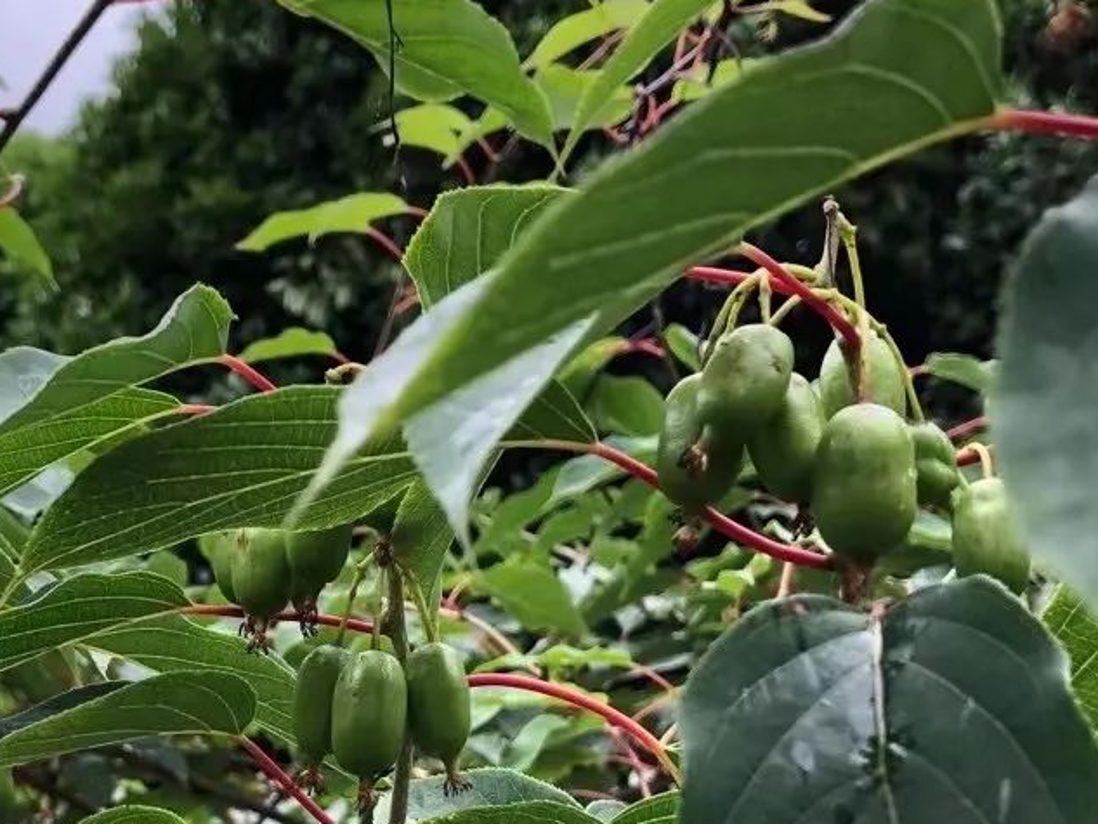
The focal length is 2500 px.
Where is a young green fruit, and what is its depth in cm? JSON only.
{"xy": [866, 481], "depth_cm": 39.3}
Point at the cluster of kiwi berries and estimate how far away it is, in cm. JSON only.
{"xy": [831, 448], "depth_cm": 39.8}
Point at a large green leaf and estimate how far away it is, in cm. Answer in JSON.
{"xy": [679, 214], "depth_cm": 30.5}
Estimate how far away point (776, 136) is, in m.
0.31
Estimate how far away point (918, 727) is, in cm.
36.9
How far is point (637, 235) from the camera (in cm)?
30.3
